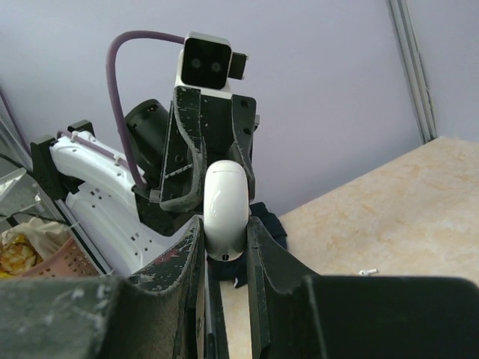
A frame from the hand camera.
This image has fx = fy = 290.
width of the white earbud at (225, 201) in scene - 20 millimeters
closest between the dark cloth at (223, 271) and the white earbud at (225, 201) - the white earbud
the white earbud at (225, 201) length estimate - 45 millimeters
